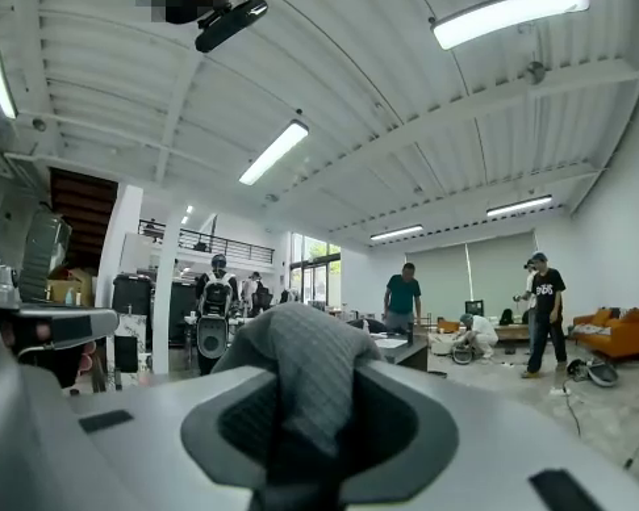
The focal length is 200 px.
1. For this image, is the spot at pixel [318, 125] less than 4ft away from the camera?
No.
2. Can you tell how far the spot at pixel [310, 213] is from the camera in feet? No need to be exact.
14
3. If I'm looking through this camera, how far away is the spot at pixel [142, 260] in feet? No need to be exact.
11
